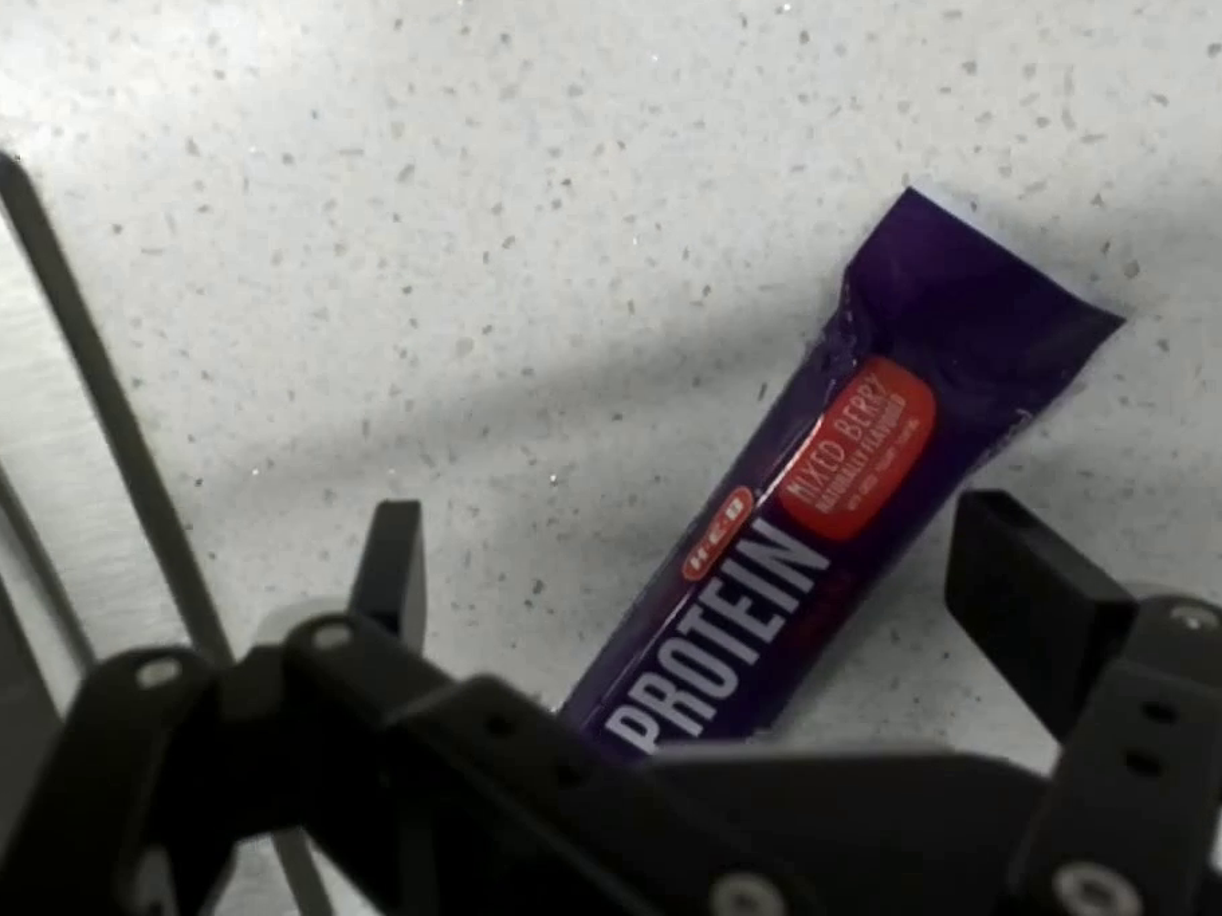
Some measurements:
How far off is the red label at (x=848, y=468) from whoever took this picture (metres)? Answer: 0.187 m
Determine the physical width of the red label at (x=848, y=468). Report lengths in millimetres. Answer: 19 mm
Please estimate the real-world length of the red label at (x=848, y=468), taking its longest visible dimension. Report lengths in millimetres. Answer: 35 mm
